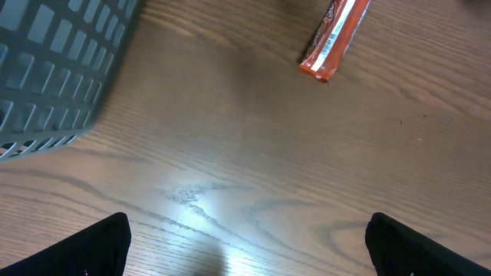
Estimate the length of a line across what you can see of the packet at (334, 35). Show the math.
Physical size ≈ 4.5 cm
Opposite edges: (319, 28), (349, 43)
Size in pixels = √((349 − 319)² + (43 − 28)²) = 34 px
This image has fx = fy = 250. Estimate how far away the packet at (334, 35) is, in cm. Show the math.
Depth = focal length × physical size / size in pixels = 250 × 4.5 / 34 = 33.1 cm
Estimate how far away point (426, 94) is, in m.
0.366
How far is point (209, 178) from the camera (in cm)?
35.0
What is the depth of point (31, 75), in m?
0.181
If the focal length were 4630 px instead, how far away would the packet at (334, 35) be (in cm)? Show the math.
Depth = focal length × physical size / size in pixels = 4630 × 4.5 / 34 = 612.8 cm
